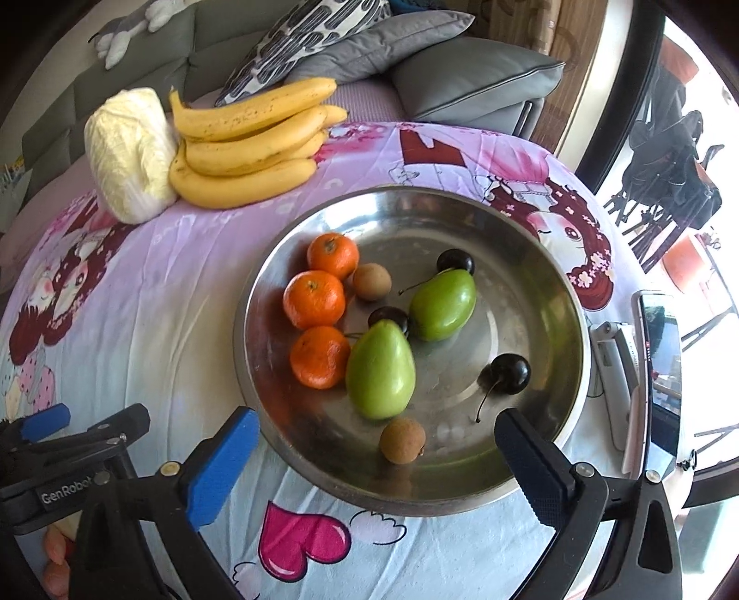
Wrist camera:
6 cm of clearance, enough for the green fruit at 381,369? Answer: Yes.
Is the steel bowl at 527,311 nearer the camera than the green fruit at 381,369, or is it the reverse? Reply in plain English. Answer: Checking the steel bowl at 527,311 against the green fruit at 381,369, the one with less depth is the green fruit.
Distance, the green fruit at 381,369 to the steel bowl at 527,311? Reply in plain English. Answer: In the real scene, the green fruit at 381,369 and the steel bowl at 527,311 are separated by 13.2 cm, point to point.
